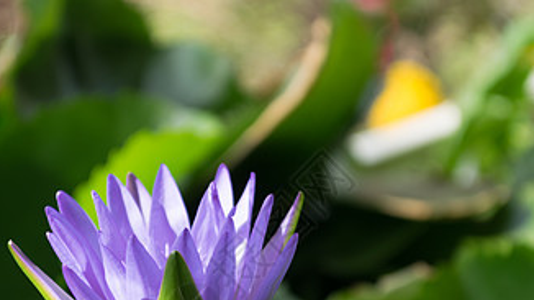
what is distance of the purple water lily to the camera
Use mm. Answer: 422
